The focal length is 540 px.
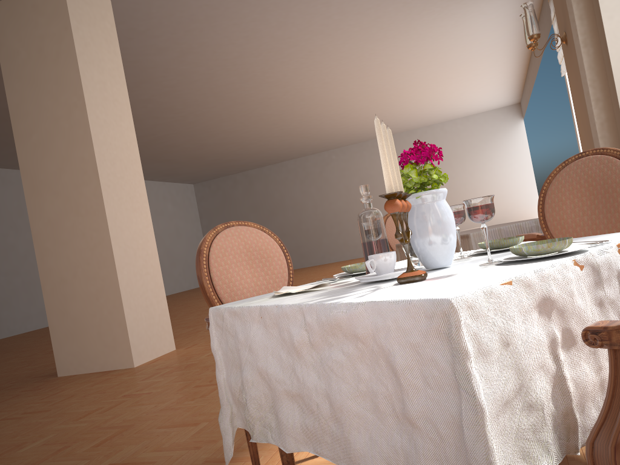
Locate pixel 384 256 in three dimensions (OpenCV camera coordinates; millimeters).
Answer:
(161, 38, 1165)

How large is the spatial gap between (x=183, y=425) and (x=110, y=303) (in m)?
2.45

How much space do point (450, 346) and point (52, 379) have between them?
510cm

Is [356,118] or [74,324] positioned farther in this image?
[356,118]

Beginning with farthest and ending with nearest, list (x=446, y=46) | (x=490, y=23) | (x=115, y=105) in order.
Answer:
1. (x=446, y=46)
2. (x=490, y=23)
3. (x=115, y=105)

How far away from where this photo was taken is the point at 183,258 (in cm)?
1965

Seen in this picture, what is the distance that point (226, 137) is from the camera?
14187mm

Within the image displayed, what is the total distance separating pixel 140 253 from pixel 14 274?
9371 mm

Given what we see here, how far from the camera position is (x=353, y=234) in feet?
62.9

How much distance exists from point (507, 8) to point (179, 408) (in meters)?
8.47

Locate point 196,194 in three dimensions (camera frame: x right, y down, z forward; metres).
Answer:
(-4.48, -1.78, 21.19)

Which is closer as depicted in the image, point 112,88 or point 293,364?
point 293,364

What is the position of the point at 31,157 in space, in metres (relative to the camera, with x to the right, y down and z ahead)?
(-2.63, -0.77, 5.08)

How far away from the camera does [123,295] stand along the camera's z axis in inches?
191

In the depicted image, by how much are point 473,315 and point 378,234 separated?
0.52 metres

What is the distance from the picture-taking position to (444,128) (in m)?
18.0

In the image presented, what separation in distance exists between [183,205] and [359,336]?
20.0 metres

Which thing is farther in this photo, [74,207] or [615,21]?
[74,207]

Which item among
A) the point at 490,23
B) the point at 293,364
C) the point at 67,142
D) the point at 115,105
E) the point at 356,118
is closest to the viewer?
the point at 293,364

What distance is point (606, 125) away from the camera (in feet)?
12.1

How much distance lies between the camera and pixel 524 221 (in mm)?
3395

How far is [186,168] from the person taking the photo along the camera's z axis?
57.7 feet

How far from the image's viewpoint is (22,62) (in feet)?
16.6
